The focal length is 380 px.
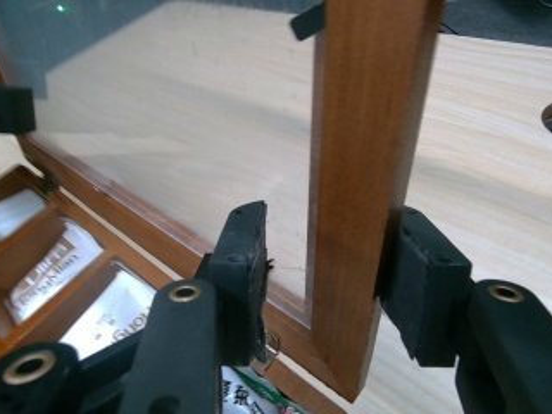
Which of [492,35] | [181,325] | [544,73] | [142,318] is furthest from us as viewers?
[492,35]

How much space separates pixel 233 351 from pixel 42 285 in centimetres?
17.2

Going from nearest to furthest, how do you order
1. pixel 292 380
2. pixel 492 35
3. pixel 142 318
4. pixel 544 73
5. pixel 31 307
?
pixel 292 380, pixel 142 318, pixel 31 307, pixel 544 73, pixel 492 35

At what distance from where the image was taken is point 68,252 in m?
0.212

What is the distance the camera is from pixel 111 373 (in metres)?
0.063

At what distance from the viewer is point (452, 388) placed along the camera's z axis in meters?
0.157

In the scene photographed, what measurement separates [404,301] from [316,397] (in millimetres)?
46

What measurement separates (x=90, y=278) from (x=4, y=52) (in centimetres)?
13.2

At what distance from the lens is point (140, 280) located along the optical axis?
173mm

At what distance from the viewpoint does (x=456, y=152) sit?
9.60 inches

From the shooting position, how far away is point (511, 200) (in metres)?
0.211

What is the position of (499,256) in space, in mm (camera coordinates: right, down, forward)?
(117, 26, 191)

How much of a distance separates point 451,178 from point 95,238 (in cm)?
20.8

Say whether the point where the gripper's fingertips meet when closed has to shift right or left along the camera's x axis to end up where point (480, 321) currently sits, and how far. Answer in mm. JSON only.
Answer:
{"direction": "right", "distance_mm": 22}

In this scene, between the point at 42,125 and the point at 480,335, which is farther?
the point at 42,125

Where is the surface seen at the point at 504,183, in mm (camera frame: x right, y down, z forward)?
(137, -14, 219)

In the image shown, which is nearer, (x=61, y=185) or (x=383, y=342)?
(x=383, y=342)

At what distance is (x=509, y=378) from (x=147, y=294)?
0.151 metres

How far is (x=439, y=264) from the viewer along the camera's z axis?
0.069 meters

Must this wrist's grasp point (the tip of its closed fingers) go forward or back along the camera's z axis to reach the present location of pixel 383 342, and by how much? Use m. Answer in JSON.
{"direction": "forward", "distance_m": 0.065}

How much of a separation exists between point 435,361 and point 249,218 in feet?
0.168

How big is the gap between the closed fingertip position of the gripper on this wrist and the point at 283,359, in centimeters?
5.2

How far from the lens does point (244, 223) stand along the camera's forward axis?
90 mm

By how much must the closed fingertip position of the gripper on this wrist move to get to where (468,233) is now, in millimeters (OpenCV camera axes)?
(94, 8, 92)

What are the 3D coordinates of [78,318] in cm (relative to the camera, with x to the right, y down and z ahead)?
(-9.1, 5.1, 17.6)

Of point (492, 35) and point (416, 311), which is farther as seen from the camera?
point (492, 35)

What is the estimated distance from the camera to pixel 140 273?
17.0cm
